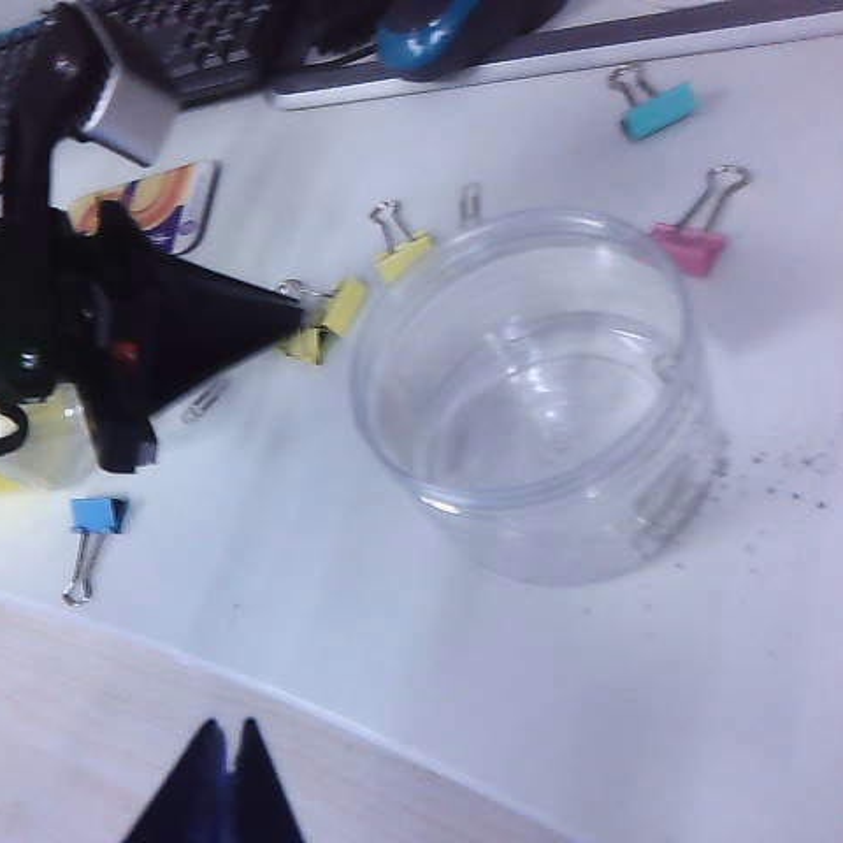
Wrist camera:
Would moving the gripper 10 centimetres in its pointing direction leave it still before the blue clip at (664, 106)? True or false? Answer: True
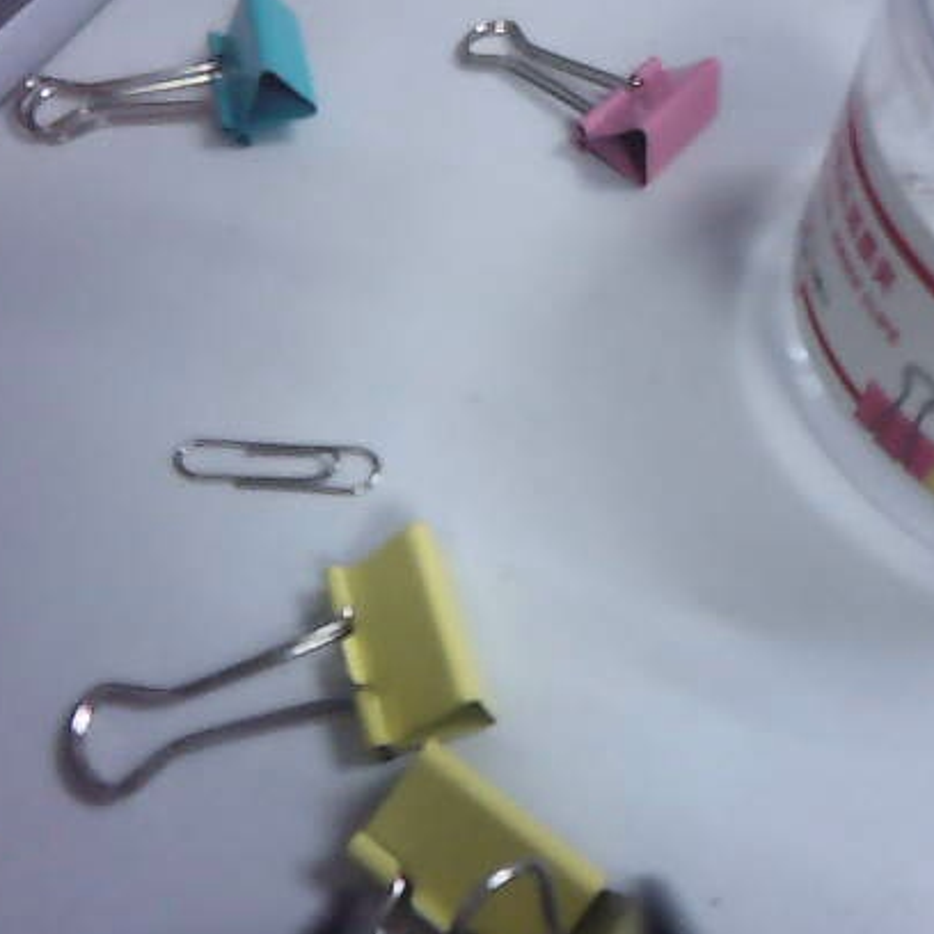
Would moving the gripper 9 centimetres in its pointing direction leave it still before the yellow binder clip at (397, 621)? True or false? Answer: False
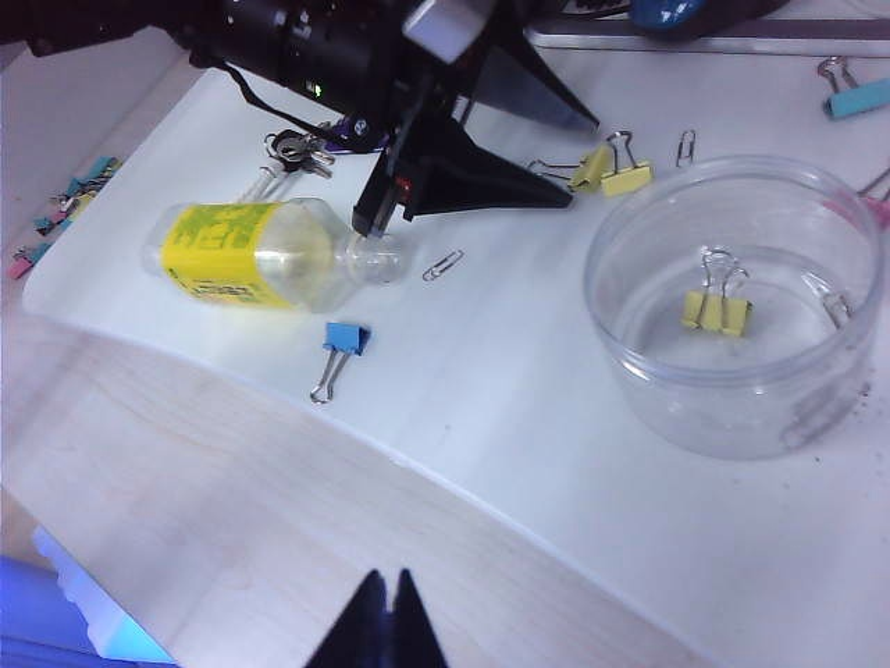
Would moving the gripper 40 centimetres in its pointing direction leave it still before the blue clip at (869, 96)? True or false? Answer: False
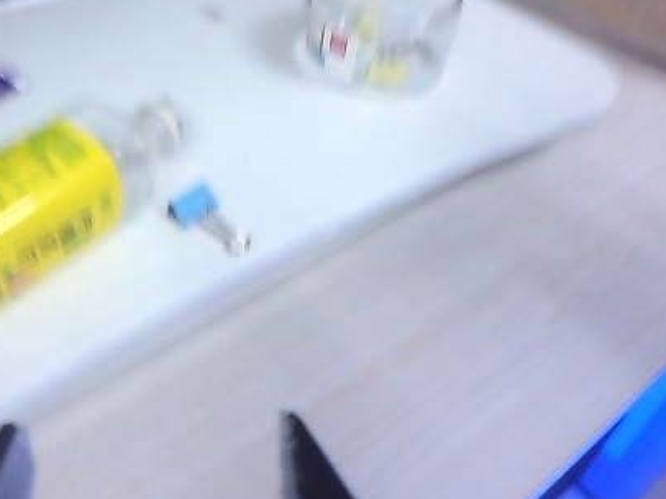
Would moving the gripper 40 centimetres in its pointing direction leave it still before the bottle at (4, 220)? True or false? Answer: False
